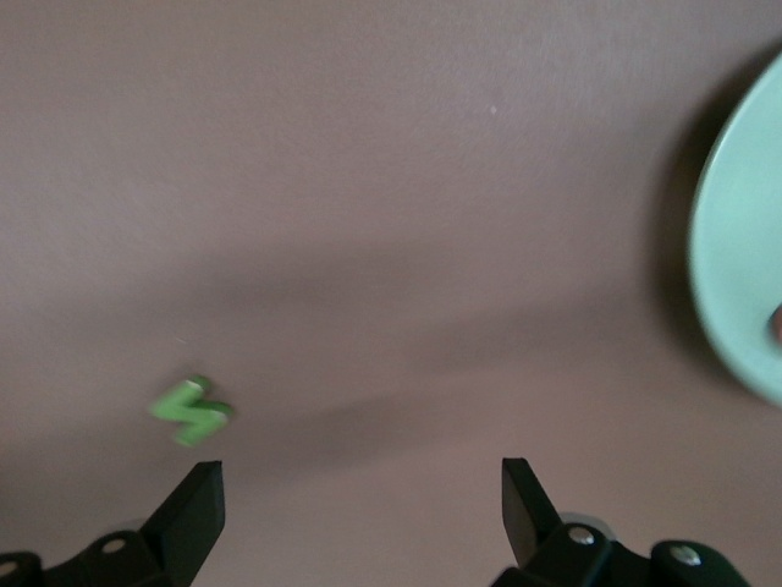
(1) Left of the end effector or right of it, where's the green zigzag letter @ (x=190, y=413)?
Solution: left
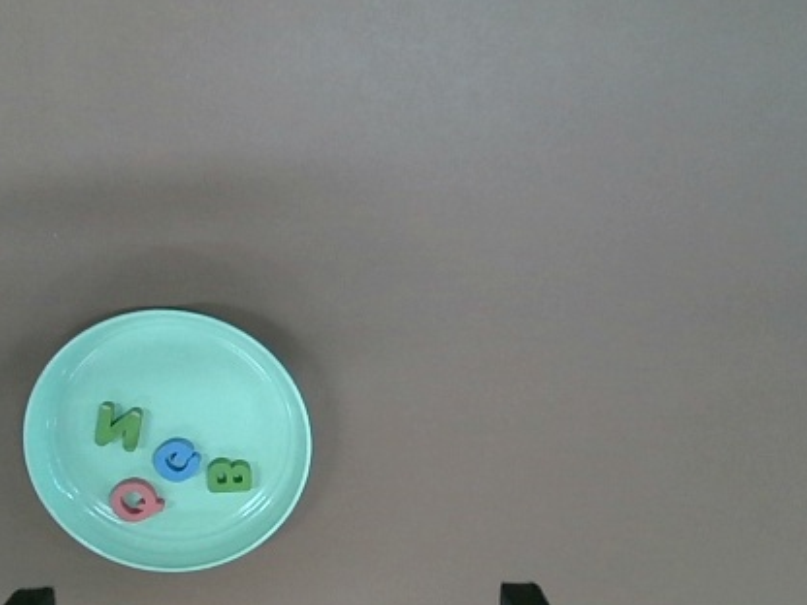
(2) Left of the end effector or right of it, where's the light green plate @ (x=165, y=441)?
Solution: left
